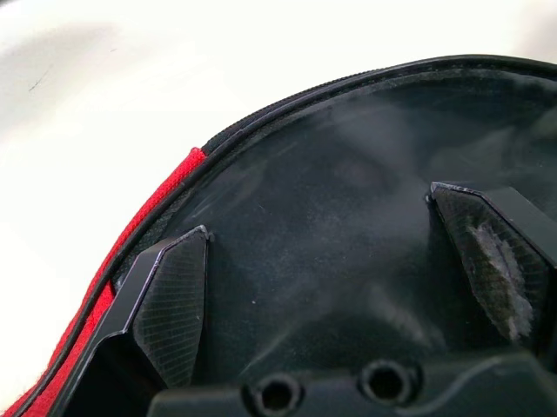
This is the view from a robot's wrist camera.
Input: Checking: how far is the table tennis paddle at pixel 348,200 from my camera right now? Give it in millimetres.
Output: 102 millimetres.
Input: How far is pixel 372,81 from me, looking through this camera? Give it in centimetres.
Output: I'd say 11.5 centimetres.
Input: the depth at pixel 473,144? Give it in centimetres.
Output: Roughly 10.5 centimetres from the viewpoint.
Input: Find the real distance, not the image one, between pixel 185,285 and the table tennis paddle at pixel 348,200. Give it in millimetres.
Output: Just about 52 millimetres.
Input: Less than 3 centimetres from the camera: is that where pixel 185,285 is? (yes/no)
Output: No.
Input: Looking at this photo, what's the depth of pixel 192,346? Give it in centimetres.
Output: I'd say 7.6 centimetres.
